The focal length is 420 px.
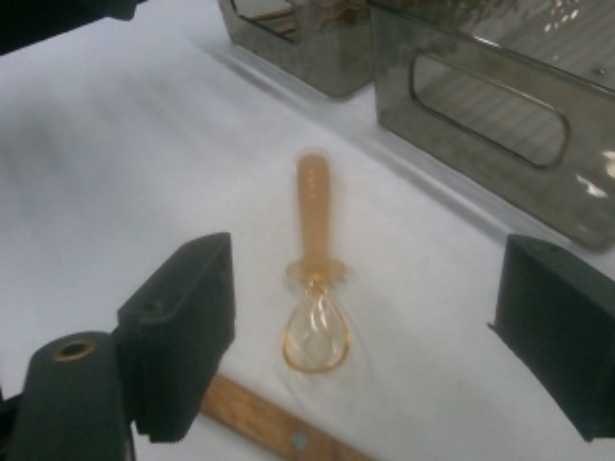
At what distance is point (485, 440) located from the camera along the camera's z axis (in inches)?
5.79

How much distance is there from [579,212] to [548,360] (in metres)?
0.124

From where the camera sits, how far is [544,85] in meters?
0.154

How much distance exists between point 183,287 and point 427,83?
254 millimetres

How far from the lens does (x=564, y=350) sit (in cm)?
7.5

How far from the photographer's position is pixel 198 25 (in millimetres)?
394

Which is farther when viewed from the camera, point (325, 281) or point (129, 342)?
point (325, 281)

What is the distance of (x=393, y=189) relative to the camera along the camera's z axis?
230 millimetres

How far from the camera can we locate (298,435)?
0.487ft

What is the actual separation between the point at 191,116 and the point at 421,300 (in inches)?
8.38

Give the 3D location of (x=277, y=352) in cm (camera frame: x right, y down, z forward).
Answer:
(-1.3, 5.3, 18.2)

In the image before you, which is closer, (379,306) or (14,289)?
(379,306)

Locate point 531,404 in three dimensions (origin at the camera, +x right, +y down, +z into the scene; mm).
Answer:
(84, 65, 152)

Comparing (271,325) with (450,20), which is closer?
(271,325)

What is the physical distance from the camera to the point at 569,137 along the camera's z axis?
15.8 cm

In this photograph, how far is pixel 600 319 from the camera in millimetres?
66

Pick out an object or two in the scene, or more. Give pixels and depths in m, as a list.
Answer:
- amber spoon (312,279): 0.201 m

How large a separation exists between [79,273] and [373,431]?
172mm
